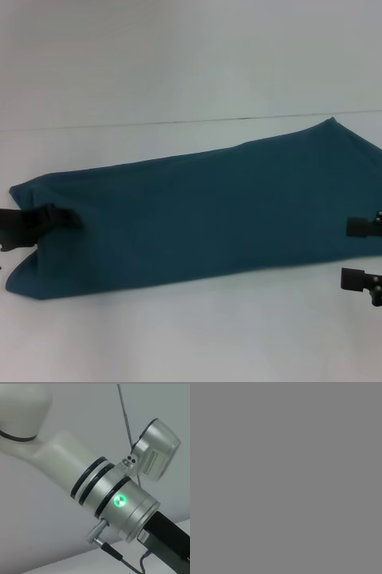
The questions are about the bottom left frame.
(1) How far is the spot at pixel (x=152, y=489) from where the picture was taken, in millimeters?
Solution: roughly 969 millimeters
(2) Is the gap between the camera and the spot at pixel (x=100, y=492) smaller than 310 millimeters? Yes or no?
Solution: no
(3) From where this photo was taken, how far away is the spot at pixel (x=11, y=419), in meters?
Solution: roughly 0.556 meters
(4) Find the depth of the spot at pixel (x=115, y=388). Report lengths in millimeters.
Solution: roughly 922 millimeters
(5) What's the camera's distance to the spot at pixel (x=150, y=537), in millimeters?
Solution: roughly 561 millimeters
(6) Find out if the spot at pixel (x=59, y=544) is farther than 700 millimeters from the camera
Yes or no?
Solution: yes
